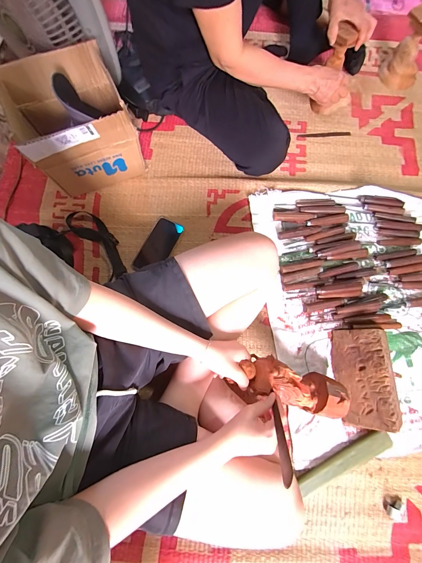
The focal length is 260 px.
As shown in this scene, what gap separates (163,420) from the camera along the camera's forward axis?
1.423 ft

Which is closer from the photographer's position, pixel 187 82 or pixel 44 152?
pixel 44 152

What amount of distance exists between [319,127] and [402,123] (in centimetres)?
26.6

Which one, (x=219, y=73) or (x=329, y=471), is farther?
(x=219, y=73)

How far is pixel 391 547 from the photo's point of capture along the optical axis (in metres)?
0.518

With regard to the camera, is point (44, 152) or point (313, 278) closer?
point (44, 152)

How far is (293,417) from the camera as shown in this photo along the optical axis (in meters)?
0.594

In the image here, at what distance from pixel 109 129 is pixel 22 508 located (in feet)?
1.989

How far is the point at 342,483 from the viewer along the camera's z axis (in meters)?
0.549

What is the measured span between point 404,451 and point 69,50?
3.733 ft

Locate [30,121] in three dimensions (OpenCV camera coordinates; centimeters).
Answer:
(-42.6, -37.7, 60.7)

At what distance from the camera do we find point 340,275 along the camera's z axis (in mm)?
660

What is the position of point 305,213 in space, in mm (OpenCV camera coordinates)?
(259, -188, 707)

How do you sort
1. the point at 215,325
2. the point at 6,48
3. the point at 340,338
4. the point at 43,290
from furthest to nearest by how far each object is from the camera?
the point at 6,48, the point at 340,338, the point at 215,325, the point at 43,290

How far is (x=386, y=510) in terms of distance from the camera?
1.739 ft

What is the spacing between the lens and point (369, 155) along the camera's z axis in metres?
0.771

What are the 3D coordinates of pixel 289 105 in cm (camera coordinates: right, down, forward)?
(24.3, -54.7, 80.1)

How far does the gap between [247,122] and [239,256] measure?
1.115ft

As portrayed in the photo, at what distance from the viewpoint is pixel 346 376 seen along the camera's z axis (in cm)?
58.4

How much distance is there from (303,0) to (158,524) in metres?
1.286

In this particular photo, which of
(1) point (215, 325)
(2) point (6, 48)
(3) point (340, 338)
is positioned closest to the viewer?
(1) point (215, 325)

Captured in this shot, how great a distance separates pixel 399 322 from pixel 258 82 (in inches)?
27.33

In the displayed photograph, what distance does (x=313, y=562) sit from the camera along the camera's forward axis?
1.673 ft
